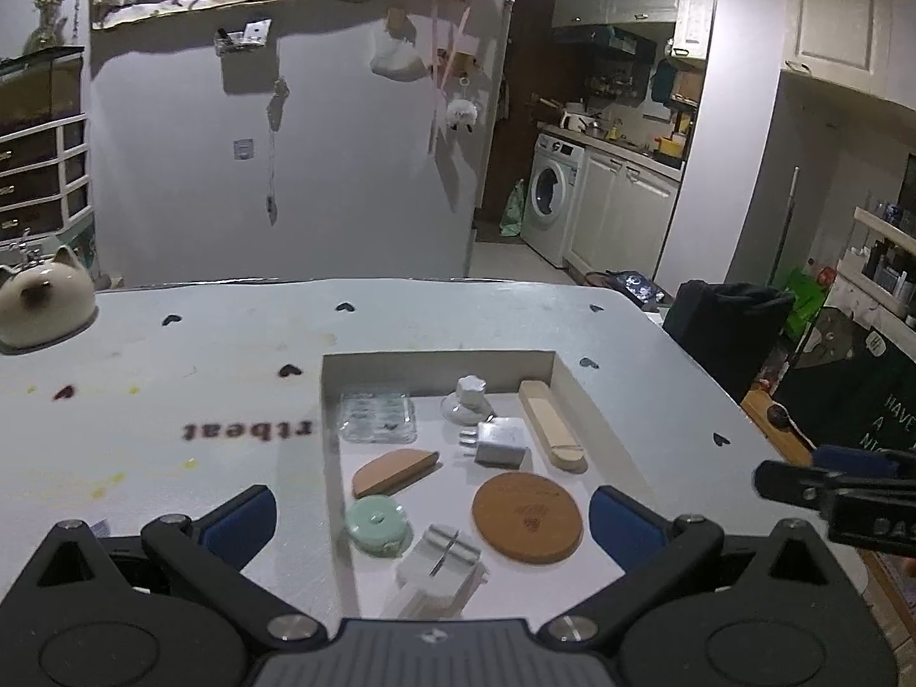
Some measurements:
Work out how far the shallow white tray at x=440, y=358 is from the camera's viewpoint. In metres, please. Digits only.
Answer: 0.518
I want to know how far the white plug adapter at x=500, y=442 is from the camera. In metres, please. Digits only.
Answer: 0.442
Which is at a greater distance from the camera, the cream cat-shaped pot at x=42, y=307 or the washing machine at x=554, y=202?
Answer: washing machine
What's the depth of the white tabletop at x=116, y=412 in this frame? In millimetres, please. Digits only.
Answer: 439
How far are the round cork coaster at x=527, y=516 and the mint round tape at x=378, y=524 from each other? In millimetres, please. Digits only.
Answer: 127
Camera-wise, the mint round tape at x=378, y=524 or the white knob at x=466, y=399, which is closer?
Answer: mint round tape
